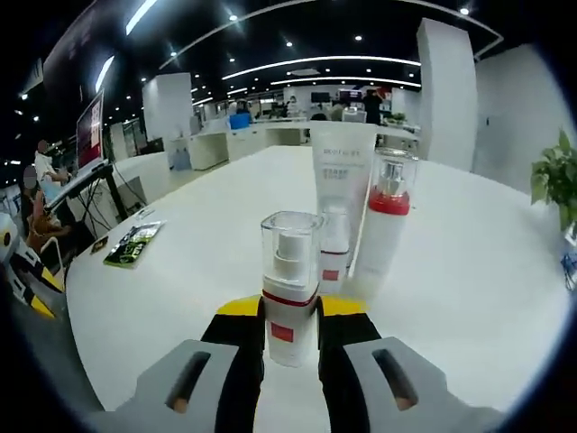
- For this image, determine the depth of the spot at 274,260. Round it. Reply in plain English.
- Somewhere near 0.09 m.
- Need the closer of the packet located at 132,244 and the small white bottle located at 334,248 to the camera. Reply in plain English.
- I'd say the small white bottle.
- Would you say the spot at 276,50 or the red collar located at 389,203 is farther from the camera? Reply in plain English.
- The spot at 276,50, I'd say.
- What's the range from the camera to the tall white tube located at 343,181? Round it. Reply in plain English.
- The camera is 0.16 m from the tall white tube located at 343,181.
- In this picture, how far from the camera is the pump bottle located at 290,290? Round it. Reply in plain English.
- 0.09 m or so.
